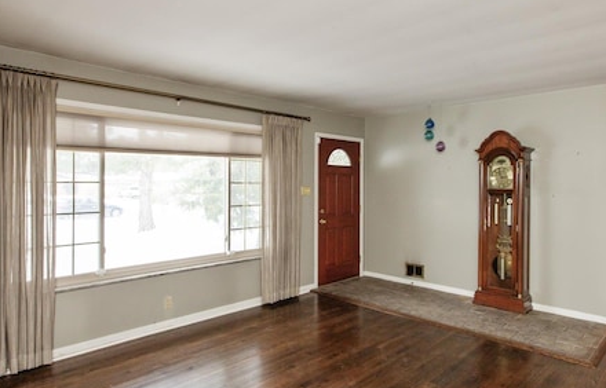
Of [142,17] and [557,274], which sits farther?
[557,274]

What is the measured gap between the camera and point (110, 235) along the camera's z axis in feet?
12.5

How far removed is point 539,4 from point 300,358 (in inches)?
118

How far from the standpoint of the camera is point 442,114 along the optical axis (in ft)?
17.4

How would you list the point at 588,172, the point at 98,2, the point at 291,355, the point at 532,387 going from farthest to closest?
the point at 588,172 → the point at 291,355 → the point at 532,387 → the point at 98,2

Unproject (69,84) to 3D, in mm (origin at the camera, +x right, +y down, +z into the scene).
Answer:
(-1911, -898, 3468)

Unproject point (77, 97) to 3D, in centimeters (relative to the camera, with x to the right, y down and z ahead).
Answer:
(-187, -81, 351)

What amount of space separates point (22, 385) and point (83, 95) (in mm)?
2272

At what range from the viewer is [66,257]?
356cm

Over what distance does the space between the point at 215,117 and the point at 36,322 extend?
2460 mm

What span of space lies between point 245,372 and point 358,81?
111 inches

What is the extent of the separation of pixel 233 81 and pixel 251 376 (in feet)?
8.96

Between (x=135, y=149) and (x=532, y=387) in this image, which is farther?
(x=135, y=149)

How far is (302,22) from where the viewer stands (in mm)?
2610

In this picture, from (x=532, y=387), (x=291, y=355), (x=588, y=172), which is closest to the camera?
(x=532, y=387)

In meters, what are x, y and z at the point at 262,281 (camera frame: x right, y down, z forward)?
(-0.47, 1.03, 4.80)

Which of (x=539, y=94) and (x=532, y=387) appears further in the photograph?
(x=539, y=94)

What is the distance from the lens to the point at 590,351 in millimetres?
3313

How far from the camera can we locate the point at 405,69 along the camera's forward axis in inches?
142

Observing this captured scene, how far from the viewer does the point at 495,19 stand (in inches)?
98.5

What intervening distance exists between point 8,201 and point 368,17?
2.89 metres

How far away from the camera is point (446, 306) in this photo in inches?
182

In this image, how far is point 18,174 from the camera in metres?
3.18
